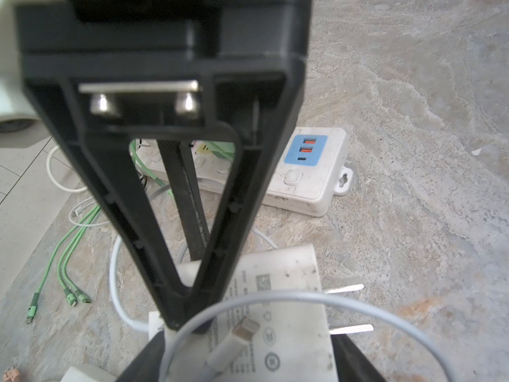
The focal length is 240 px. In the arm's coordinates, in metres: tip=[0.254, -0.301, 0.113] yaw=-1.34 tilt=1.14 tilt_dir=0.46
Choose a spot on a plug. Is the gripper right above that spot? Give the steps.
Plug: at (271, 333)
Going straight down, the gripper lands at: (245, 343)
Gap right in the picture ≈ 0.016 m
Gap up in the picture ≈ 0.000 m
Picture right, in the arm's axes = (cos(yaw), sin(yaw)) = (cos(-1.34), sin(-1.34)) = (0.229, -0.973)
Picture up, in the arm's axes = (-sin(yaw), cos(yaw)) = (0.973, 0.229)
Move = gap right * picture right + gap up * picture up = 0.016 * (0.229, -0.973) + 0.000 * (0.973, 0.229) = (0.004, -0.016) m
New position = tip + move = (0.254, -0.301) + (0.004, -0.016) = (0.258, -0.317) m
Length of the move = sqrt(0.004^2 + (-0.016)^2) = 0.016 m
Lined up (within 0.02 m)? 0.016 < 0.02, so yes
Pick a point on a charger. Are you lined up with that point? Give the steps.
Charger: at (291, 344)
Going straight down, the gripper lands at: (245, 343)
Gap right in the picture ≈ 0.022 m
Gap up in the picture ≈ -0.003 m
Picture right, in the arm's axes = (cos(yaw), sin(yaw)) = (cos(-1.34), sin(-1.34)) = (0.229, -0.973)
Picture up, in the arm's axes = (-sin(yaw), cos(yaw)) = (0.973, 0.229)
Move = gap right * picture right + gap up * picture up = 0.022 * (0.229, -0.973) + (-0.003) * (0.973, 0.229) = (0.002, -0.022) m
New position = tip + move = (0.254, -0.301) + (0.002, -0.022) = (0.256, -0.323) m
Length of the move = sqrt(0.002^2 + (-0.022)^2) = 0.022 m
Lined up (within 0.02 m)? 0.022 >= 0.02, so no
